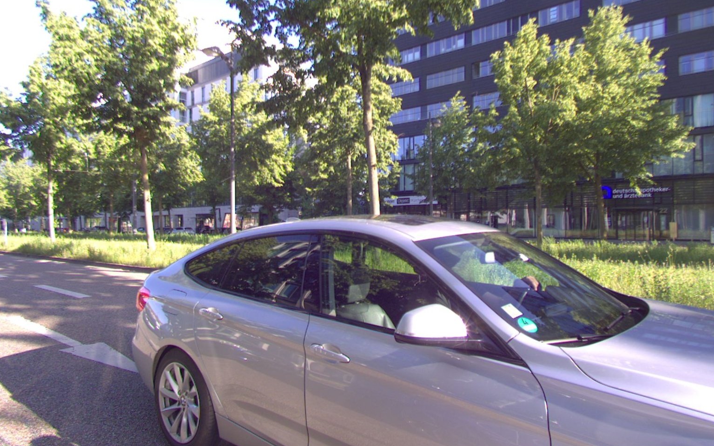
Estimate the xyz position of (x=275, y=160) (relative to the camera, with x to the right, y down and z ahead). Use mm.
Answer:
(-5664, -4143, 31659)

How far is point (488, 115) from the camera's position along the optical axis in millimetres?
18844

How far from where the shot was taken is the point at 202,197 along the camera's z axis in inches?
2108

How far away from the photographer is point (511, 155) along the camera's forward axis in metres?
18.5

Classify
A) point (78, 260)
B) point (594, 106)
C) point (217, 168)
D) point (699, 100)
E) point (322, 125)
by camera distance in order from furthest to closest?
point (699, 100), point (217, 168), point (594, 106), point (322, 125), point (78, 260)

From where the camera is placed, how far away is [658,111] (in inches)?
1012

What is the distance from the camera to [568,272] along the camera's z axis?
2855mm

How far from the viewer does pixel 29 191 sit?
2502 inches

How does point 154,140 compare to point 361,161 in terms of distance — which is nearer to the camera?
point 154,140

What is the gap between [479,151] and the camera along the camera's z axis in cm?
3489

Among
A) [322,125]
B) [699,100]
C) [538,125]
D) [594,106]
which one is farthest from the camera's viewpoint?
[699,100]

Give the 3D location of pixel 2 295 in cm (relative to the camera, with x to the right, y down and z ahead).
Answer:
(-777, 154, 982)

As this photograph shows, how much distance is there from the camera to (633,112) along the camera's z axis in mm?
24530

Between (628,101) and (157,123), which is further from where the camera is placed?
(628,101)

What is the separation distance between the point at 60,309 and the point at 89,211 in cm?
6975

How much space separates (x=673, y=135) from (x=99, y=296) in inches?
1220

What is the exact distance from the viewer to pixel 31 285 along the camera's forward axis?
1130 cm

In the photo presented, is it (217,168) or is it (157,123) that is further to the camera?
(217,168)

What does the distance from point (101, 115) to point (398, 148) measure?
1633 cm

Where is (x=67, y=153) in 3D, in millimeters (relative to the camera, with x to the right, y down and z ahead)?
(-14003, -3258, 21724)

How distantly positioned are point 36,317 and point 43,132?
1704 centimetres

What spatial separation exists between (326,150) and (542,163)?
11156mm

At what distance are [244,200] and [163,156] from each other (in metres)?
13.6
